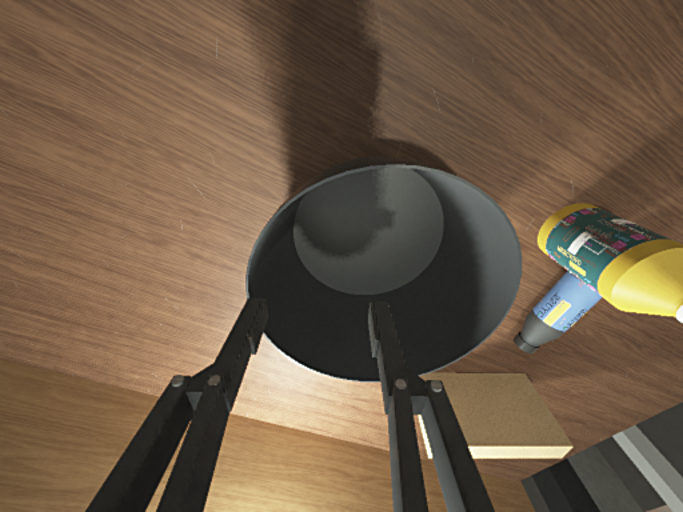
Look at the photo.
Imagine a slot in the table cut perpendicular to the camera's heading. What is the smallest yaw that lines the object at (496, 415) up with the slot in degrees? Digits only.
1
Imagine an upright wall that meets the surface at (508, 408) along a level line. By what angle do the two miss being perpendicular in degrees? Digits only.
90
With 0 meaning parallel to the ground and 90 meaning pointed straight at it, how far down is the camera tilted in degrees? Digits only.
59
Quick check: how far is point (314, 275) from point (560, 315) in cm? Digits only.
32.3
